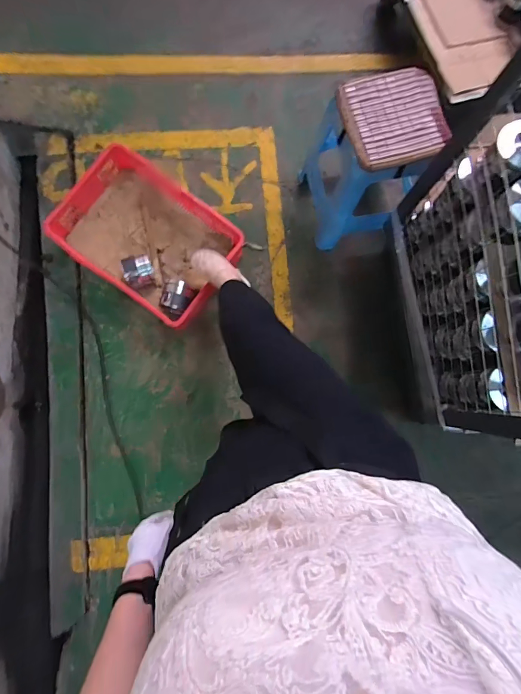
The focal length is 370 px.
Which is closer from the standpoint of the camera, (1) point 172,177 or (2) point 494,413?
(2) point 494,413

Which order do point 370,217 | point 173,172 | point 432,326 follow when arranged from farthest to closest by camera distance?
point 173,172 → point 370,217 → point 432,326

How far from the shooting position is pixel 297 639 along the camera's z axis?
193 mm

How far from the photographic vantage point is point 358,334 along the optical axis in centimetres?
146.2

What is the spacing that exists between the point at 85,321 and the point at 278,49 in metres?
1.568

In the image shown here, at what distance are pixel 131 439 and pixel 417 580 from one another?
1.330 meters

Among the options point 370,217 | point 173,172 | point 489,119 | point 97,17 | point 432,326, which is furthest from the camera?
point 97,17

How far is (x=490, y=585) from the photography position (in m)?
0.196

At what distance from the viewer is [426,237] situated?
1109 millimetres

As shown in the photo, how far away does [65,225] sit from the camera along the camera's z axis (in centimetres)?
137.0

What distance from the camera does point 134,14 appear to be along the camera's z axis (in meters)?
1.674

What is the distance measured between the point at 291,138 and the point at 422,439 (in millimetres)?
1378

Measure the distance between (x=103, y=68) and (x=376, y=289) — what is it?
1.623 m

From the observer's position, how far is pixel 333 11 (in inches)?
62.29

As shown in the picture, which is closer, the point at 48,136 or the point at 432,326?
the point at 432,326

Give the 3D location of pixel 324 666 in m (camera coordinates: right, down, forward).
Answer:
(0.030, 0.153, 0.174)

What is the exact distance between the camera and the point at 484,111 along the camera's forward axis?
0.766 m

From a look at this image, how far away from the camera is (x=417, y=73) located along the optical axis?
3.462 ft

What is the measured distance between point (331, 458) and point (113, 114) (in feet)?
5.480

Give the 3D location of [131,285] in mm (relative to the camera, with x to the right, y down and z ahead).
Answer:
(-483, -230, 1374)

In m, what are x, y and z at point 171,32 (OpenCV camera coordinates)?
(-0.423, -1.500, 1.745)

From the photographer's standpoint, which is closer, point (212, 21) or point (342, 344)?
point (342, 344)

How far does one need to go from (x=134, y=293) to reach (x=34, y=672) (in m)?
1.528
